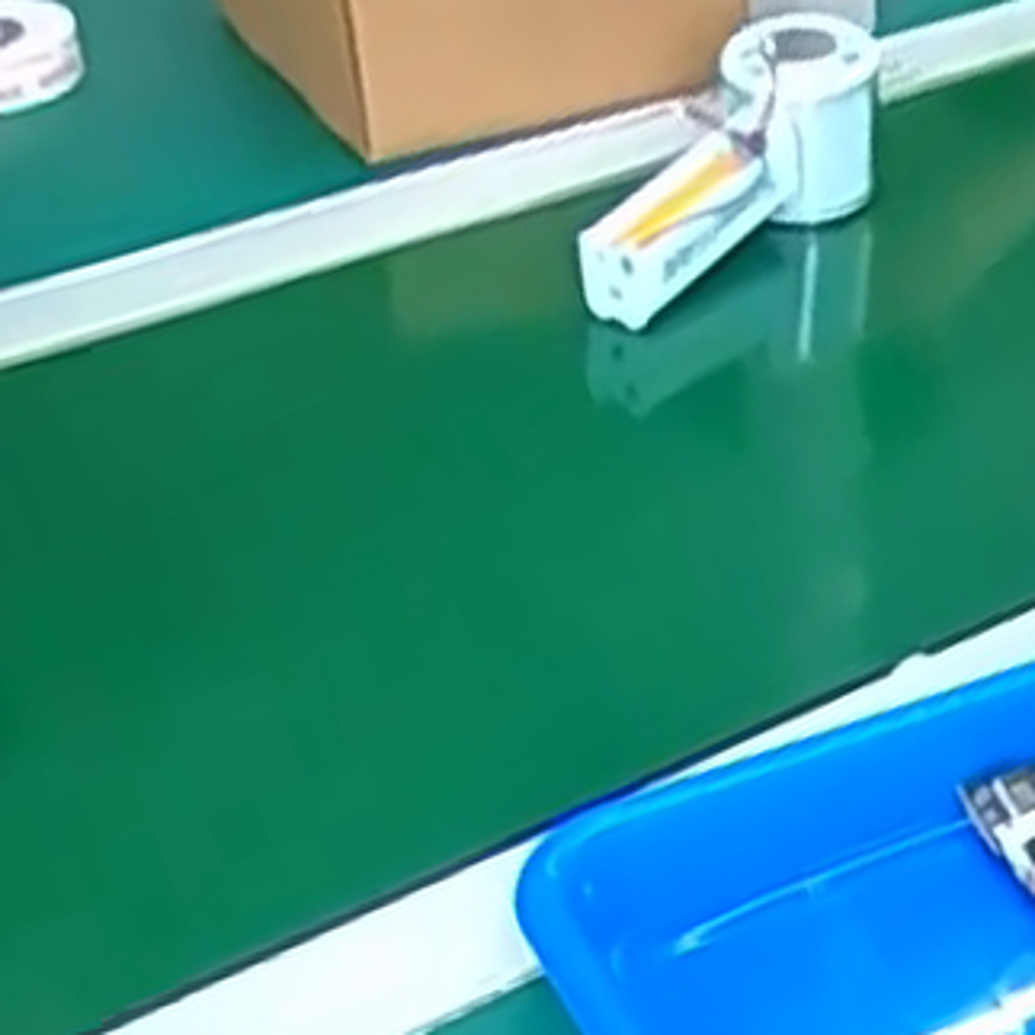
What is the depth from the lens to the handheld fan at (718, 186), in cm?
76.1
